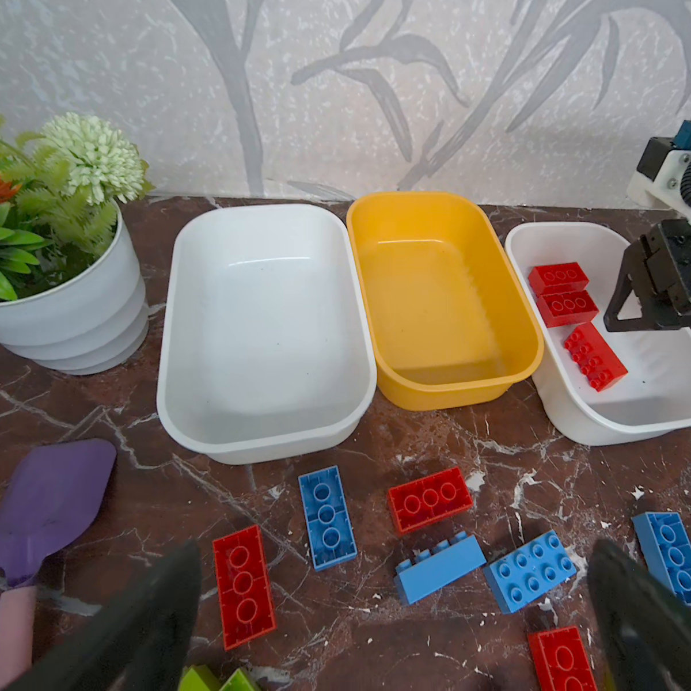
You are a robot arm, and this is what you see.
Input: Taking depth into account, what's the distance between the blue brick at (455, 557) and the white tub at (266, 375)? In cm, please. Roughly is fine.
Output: About 22 cm.
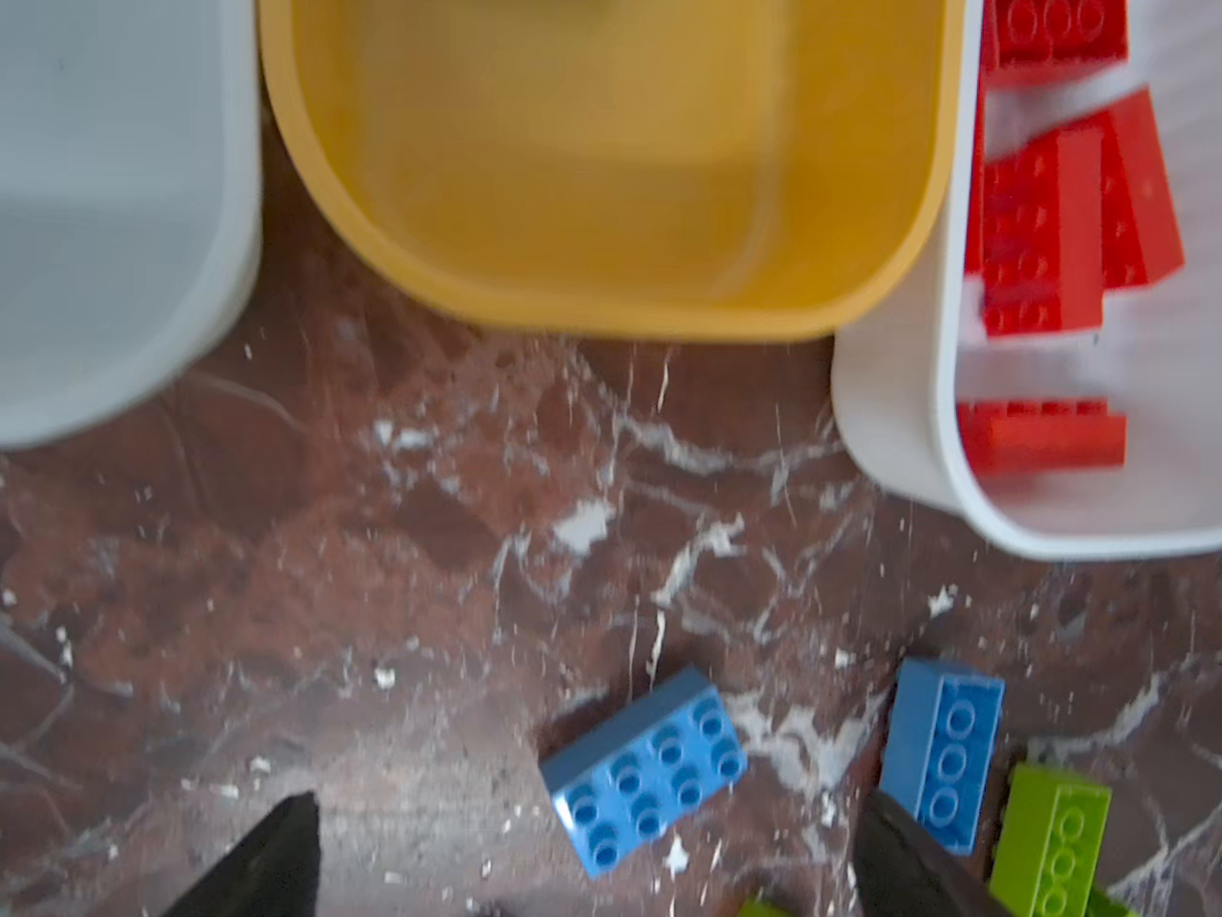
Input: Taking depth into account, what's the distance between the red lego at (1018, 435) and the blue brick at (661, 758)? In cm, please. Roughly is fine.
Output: About 16 cm.
